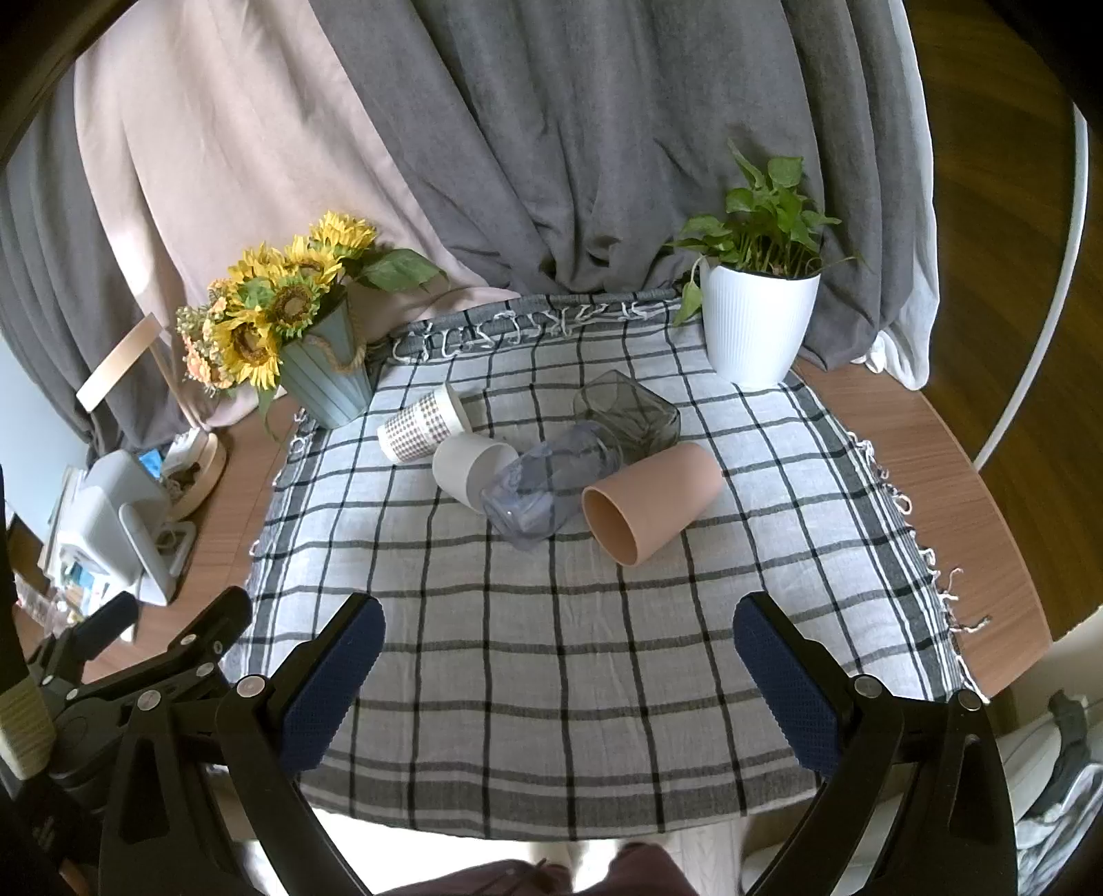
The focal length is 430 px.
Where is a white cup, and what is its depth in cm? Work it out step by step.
Position in the image: (465, 462)
Opposite edges: (449, 494), (487, 438)
Span in pixels = √((487 - 449)² + (494 - 438)²) = 68 px
True span ≈ 6.2 cm
Depth = focal length × true span / span in pixels = 430 × 6.2 / 68 = 39.2 cm
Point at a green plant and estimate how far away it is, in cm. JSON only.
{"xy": [767, 231], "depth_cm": 35.2}
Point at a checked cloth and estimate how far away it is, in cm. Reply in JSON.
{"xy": [553, 692], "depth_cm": 28.6}
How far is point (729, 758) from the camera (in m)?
0.230
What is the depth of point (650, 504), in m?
0.308
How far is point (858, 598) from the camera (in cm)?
28.3
